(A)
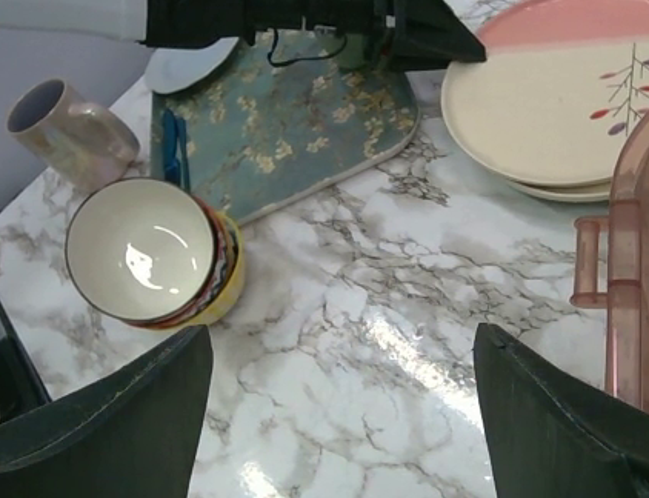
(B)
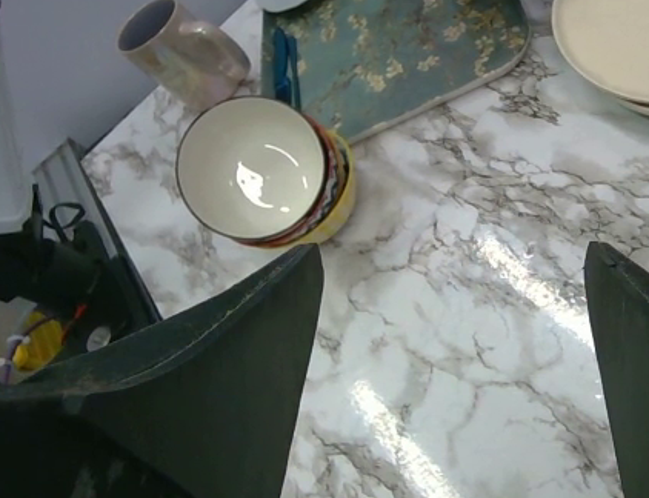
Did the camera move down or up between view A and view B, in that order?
down
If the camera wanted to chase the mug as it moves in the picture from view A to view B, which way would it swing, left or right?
right
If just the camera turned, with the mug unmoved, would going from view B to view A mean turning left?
no
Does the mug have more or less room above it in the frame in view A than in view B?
more
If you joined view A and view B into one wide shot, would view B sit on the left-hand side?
yes
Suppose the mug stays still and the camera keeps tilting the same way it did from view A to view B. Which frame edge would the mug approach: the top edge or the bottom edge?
the top edge
